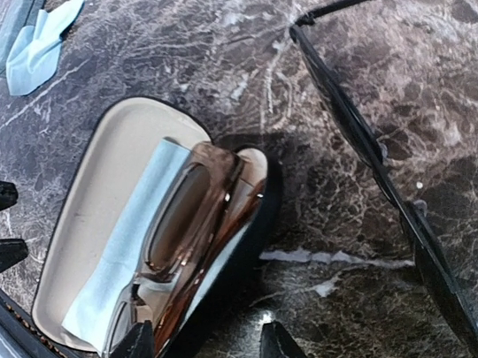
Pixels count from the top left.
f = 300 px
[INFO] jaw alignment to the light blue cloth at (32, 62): 0.198 meters to the left / 0.087 meters up
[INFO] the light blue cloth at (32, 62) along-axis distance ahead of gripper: 0.255 meters
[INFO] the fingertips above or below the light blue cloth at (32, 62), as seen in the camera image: below
